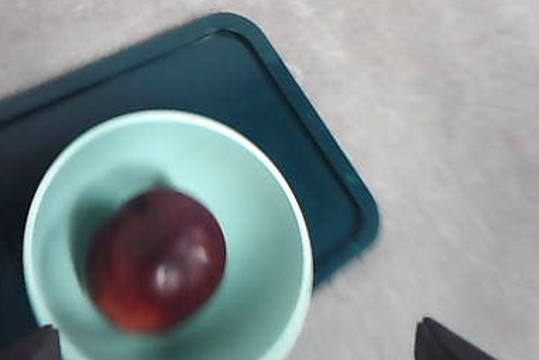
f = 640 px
From the end effector fingertips to the plum at column 157, row 259 it is 0.14 metres.
Measured at the fingertips, my distance to the bowl at column 258, row 319 is 0.17 metres.
